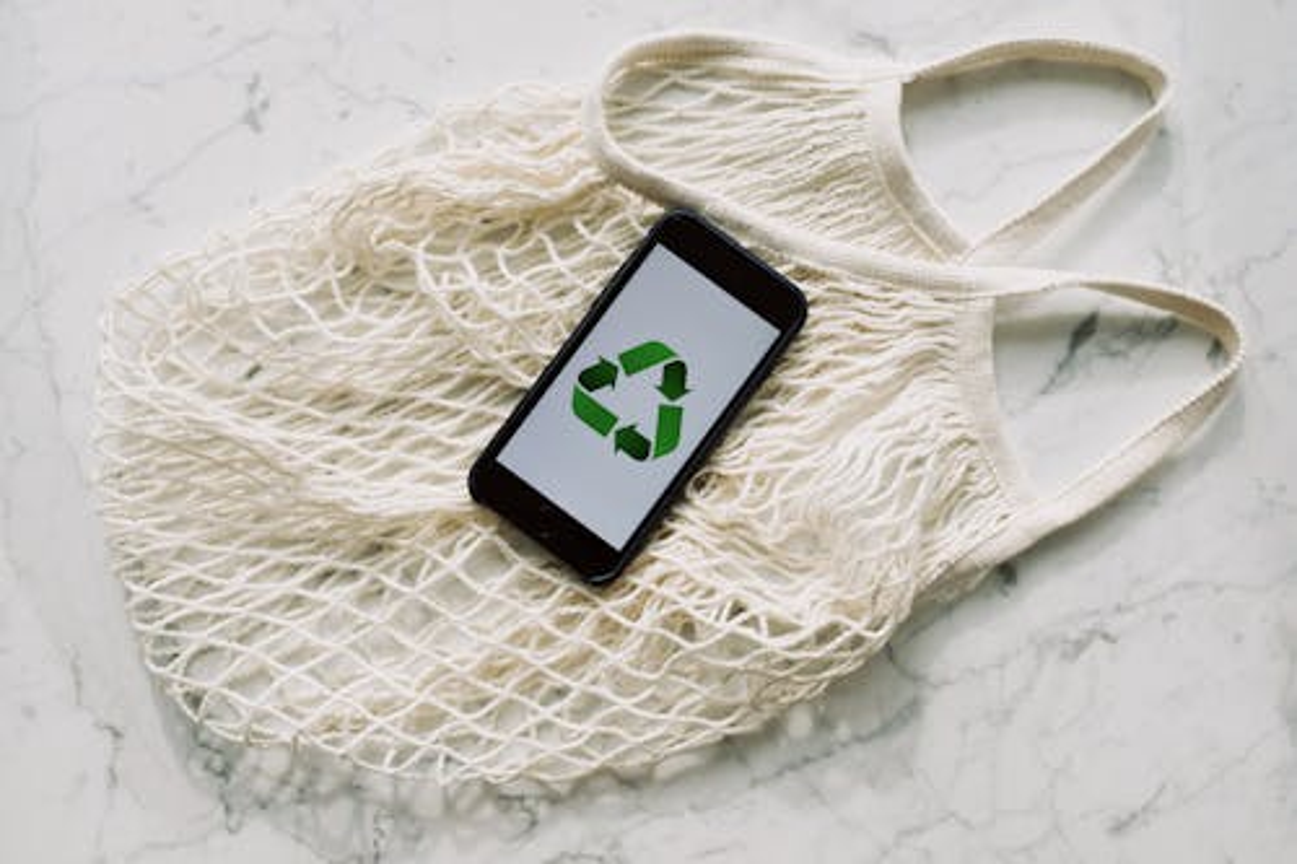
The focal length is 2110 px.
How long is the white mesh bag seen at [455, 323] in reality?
44.0 centimeters
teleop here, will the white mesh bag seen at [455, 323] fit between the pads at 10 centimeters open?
No
